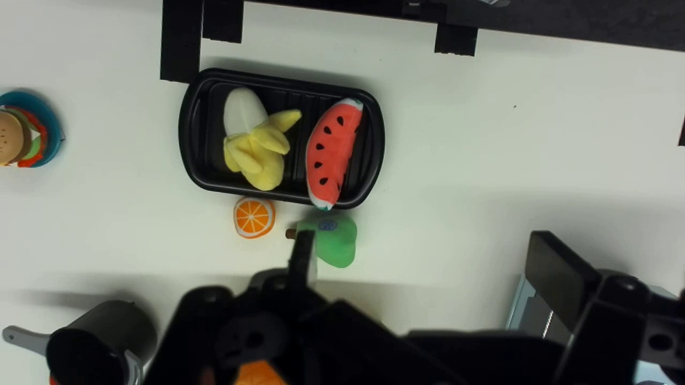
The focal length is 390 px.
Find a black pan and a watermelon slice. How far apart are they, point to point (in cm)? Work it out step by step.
Black pan: at (295, 166), depth ≈ 52.2 cm
Watermelon slice: at (333, 152), depth ≈ 46.8 cm
Difference across the image ≈ 5.4 cm
Depth difference = 52.2 - 46.8 = 5.4 cm
Total distance = √(difference across the image² + depth difference²) = √(5.4² + 5.4²) = 7.6 cm
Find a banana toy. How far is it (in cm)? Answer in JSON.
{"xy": [253, 144], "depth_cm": 46.7}
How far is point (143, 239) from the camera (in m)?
0.557
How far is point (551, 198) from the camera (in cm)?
52.7
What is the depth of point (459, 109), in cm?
50.3
